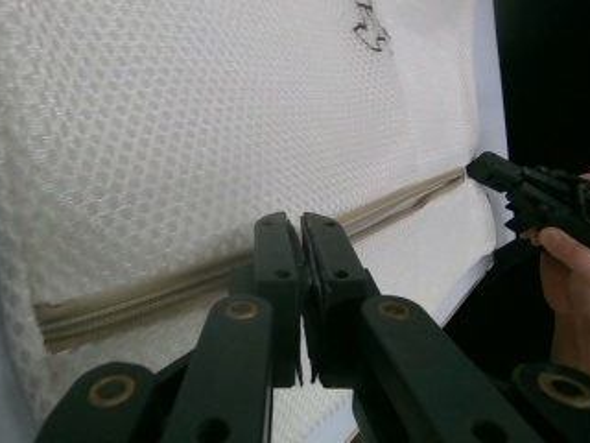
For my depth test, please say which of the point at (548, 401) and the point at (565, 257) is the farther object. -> the point at (565, 257)
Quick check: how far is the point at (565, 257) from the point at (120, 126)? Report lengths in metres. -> 0.383 meters
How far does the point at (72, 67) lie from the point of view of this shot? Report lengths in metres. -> 0.096 meters
